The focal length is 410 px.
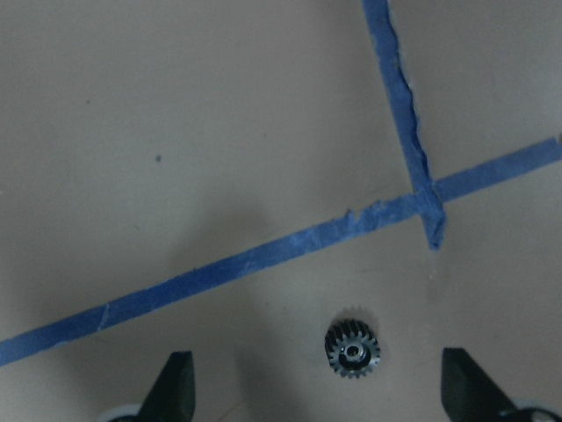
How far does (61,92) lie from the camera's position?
0.146 m

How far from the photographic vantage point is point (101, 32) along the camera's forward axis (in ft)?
0.467

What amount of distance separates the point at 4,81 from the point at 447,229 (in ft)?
0.580

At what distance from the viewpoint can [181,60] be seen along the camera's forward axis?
146mm

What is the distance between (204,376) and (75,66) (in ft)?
0.437

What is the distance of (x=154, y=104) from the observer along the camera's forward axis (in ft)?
0.489

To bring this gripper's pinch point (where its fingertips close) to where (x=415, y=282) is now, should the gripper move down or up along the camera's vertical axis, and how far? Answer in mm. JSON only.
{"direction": "up", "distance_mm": 28}

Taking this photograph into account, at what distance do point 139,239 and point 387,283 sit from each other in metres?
0.103

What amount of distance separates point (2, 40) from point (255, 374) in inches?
6.32

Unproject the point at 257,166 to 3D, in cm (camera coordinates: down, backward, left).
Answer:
(-1.7, -15.7, 1.0)

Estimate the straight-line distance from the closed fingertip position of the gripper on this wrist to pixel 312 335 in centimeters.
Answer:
1.5

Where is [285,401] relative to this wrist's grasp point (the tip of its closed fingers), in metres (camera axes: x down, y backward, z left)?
(0.027, -0.020, 0.011)

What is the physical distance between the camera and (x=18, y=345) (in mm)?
167

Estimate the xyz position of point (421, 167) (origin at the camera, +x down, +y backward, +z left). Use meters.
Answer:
(-0.017, -0.161, -0.054)

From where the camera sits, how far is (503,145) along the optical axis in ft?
0.528

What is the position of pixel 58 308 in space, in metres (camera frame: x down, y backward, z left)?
(0.040, -0.164, 0.092)

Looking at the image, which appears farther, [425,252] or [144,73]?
[425,252]

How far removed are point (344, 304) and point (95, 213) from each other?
10.7 centimetres

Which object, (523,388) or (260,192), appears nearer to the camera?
(260,192)

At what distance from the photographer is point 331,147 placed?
0.514 ft

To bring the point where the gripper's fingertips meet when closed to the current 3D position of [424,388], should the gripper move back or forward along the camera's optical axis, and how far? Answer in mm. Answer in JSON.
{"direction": "forward", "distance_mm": 23}

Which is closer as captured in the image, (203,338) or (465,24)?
(465,24)

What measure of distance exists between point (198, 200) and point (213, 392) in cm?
8.6

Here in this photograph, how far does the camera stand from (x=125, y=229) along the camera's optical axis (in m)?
0.159

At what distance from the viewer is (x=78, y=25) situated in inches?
5.57
